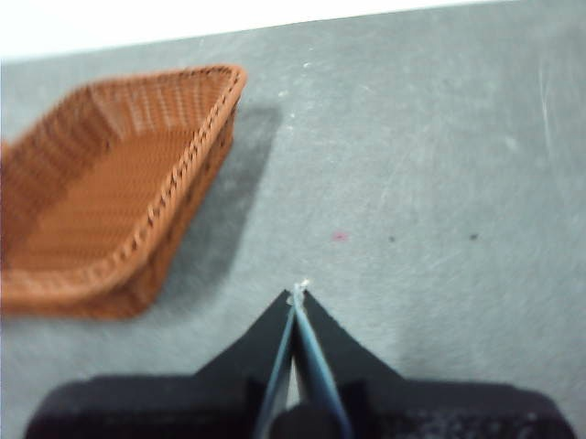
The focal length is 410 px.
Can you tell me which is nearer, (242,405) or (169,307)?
(242,405)

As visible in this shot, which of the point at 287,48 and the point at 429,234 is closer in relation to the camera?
the point at 429,234

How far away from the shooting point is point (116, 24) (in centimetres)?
73.1

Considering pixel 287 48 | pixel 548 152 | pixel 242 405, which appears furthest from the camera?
pixel 287 48

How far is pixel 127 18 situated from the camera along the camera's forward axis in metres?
0.722

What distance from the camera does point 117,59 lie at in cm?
70.2

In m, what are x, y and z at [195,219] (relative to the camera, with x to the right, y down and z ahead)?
(-0.086, 0.001, 0.339)

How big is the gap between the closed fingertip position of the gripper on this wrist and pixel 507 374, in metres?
0.138

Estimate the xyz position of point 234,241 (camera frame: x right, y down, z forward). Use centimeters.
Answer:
(-4.9, 1.8, 31.0)

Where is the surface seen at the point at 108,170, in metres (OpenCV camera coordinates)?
(-0.191, -0.047, 0.412)

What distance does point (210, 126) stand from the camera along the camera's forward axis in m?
0.322

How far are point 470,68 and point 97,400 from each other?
0.493 m

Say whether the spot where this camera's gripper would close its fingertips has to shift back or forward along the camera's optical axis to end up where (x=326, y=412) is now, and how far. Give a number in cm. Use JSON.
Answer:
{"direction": "back", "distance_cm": 5.8}

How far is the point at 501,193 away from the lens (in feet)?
0.986

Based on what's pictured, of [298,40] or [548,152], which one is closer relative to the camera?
[548,152]

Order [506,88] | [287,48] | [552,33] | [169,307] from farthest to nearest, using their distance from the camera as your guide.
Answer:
1. [287,48]
2. [552,33]
3. [506,88]
4. [169,307]

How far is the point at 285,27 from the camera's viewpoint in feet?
2.229

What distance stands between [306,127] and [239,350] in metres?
0.356

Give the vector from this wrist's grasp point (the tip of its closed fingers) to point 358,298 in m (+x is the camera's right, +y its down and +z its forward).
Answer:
(0.035, 0.020, 0.129)

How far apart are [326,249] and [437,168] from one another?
121 millimetres

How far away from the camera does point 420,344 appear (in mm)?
224

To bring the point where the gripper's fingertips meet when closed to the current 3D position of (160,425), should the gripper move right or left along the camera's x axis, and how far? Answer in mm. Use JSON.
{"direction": "left", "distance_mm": 19}

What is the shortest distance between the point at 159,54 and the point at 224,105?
42.0 centimetres

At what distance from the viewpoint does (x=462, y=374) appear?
20.8 centimetres

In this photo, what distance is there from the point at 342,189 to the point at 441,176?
78mm

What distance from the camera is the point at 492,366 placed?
20.8cm

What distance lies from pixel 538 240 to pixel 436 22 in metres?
0.427
